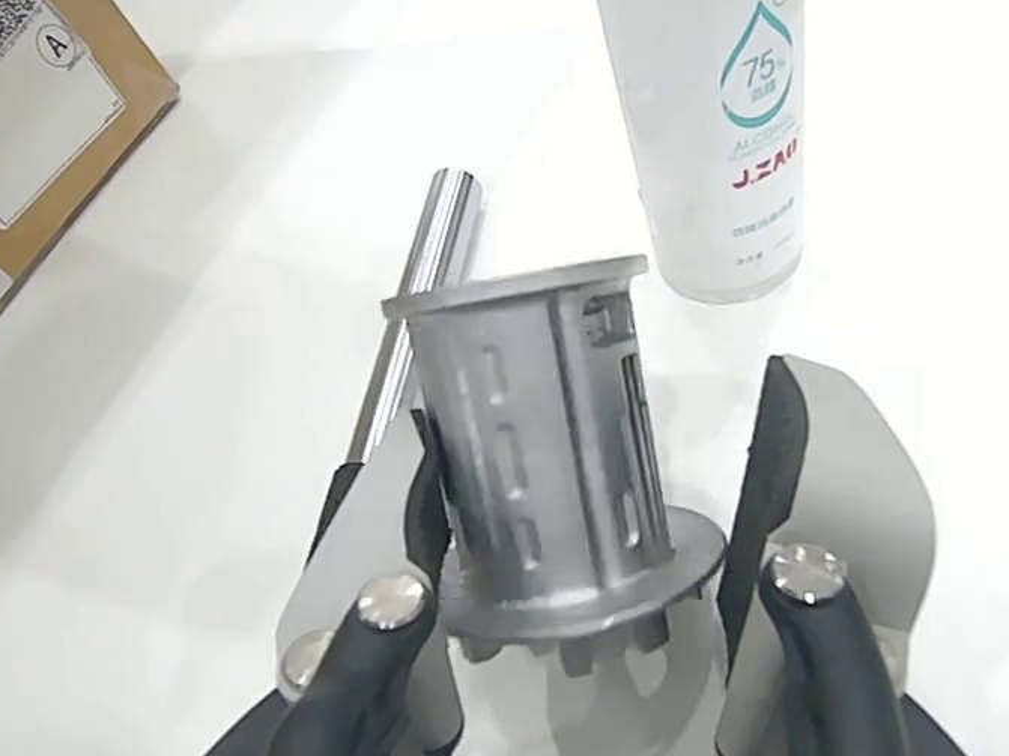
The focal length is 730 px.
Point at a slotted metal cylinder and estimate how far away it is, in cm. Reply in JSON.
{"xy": [548, 447], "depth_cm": 10.3}
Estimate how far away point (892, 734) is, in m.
0.070
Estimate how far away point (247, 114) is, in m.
0.292
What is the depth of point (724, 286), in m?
0.184
